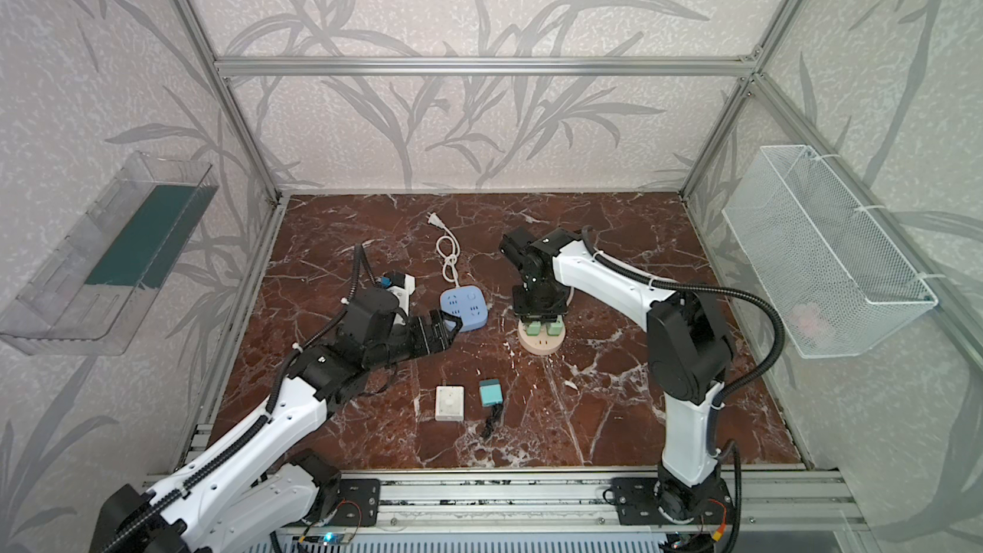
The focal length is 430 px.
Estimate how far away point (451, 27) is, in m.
0.93
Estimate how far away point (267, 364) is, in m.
0.92
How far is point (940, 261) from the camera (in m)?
0.62
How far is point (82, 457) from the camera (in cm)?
65.4
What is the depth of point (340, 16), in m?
0.91
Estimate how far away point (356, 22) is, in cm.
91.3
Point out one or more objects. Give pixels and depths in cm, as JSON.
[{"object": "white charger adapter", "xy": [450, 401], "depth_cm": 84.0}, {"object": "black coiled small cable", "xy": [497, 411], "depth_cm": 84.1}, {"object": "teal charger adapter", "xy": [490, 389], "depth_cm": 86.9}, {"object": "aluminium front rail", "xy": [779, 500], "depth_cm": 76.8}, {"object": "white wire mesh basket", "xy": [856, 298], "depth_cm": 60.9}, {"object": "white plug cable", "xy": [447, 247], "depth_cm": 111.3}]
